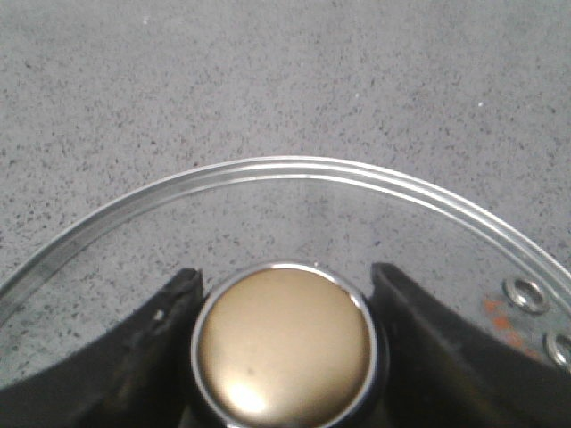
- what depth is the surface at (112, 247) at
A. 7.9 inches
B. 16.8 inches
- A
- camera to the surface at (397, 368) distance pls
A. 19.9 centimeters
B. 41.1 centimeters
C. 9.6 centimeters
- C
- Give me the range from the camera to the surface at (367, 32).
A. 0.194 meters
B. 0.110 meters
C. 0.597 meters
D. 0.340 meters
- D
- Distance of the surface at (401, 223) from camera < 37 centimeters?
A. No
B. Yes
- B
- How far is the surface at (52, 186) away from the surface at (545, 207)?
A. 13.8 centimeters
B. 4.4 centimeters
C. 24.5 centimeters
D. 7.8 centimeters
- C
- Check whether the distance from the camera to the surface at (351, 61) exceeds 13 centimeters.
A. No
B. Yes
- B
